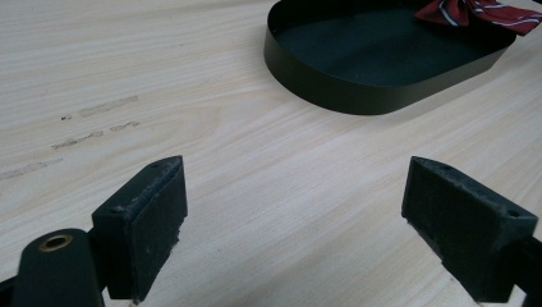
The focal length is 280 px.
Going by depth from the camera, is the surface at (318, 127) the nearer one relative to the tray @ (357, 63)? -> yep
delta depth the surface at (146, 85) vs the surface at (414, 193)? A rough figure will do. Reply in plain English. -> Relative to the surface at (414, 193), the surface at (146, 85) is further back by 5 in.
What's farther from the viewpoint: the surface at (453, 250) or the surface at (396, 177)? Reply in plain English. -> Of the surface at (453, 250) and the surface at (396, 177), the one with the larger depth is the surface at (396, 177).
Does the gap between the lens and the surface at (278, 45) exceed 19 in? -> nope
